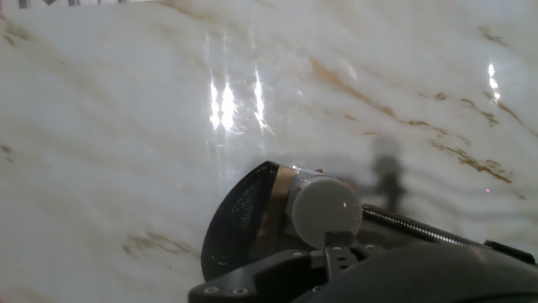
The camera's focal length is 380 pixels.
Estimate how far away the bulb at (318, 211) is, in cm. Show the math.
Real span ≈ 4.6 cm
Endpoints: (292, 221), (356, 198)
Span in pixels = √((356 − 292)² + (221 − 198)²) = 68 px
Depth = focal length × real span ÷ span in pixels = 380 × 4.6 ÷ 68 = 25.7 cm
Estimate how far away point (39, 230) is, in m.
0.35
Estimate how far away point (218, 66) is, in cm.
35.7
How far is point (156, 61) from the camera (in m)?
0.35
